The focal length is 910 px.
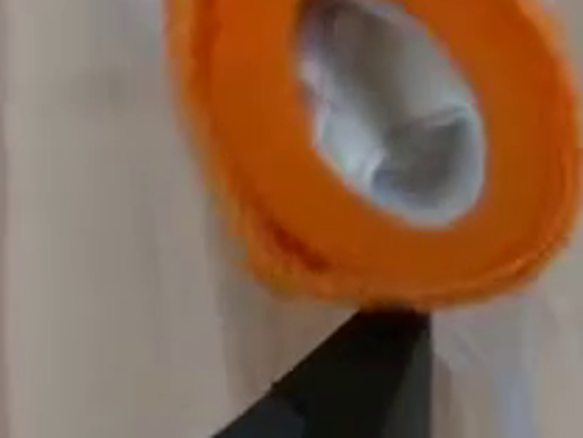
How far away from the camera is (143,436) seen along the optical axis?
220mm

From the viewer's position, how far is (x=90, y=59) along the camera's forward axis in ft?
0.86

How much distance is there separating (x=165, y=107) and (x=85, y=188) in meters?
0.03

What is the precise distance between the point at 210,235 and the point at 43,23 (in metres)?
0.08

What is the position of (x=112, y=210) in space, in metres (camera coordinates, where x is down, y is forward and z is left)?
(-0.003, 0.244, 0.044)

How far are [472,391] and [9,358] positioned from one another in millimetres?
110

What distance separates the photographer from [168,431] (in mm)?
220

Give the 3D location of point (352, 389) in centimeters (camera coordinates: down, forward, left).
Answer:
(1.4, 7.6, -0.5)

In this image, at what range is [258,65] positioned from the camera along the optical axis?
0.09 meters

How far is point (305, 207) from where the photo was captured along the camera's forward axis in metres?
0.10

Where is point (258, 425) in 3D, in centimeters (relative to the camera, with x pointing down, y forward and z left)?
(1.6, 7.1, 0.2)

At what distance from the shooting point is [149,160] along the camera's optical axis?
0.820 ft

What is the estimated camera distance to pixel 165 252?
23.9 cm

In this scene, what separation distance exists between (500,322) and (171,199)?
0.09 m

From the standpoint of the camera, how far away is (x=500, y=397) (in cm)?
21.9

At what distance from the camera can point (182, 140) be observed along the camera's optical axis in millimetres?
252

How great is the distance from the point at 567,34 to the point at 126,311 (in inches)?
5.82
